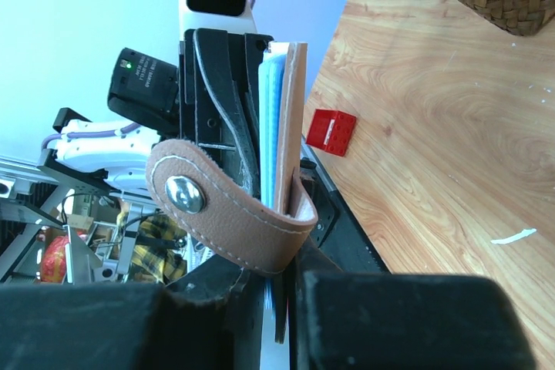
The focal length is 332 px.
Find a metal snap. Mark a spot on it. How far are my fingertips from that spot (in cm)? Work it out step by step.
Where the fingertips would meet: pixel (278, 223), depth ≈ 14.9 cm
Metal snap: pixel (184, 193), depth ≈ 7.5 cm
Ahead = object depth - fingertip depth = 7.5 - 14.9 = -7.4 cm
Right of the fingertips ≈ -1.8 cm
Down from the fingertips ≈ -1.6 cm
Straight-line distance = sqrt(ahead^2 + right^2 + down^2) = sqrt((-7.4)^2 + (-1.8)^2 + (-1.6)^2) = 7.8 cm
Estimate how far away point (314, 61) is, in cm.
73.9
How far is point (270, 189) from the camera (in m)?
0.107
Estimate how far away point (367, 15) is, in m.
0.548
